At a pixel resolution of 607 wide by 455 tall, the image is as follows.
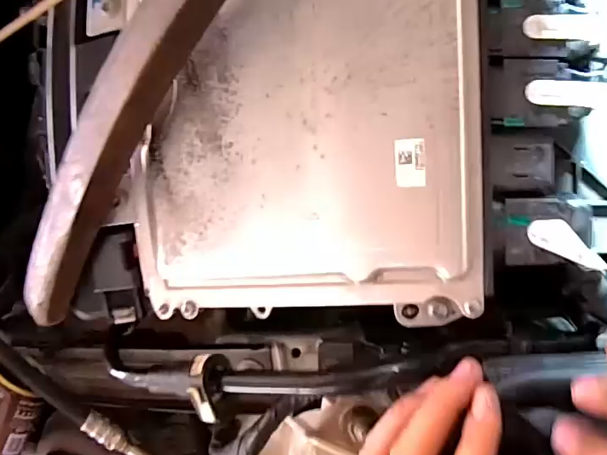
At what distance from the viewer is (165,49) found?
19.2cm

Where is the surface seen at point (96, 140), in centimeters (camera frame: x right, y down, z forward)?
(-9.1, -3.8, 21.1)

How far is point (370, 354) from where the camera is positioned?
27.2 centimetres

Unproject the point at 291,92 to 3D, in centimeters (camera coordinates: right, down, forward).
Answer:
(-0.7, -5.7, 21.8)

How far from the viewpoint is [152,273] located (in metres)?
0.265

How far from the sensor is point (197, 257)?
9.75 inches

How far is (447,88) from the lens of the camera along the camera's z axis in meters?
0.200

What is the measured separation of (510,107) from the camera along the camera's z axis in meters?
0.196

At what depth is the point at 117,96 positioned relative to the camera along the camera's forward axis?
201 mm

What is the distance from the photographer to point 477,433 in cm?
18.7

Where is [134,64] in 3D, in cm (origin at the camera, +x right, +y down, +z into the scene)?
(-7.0, -6.4, 19.4)

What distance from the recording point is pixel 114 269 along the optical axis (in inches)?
10.82
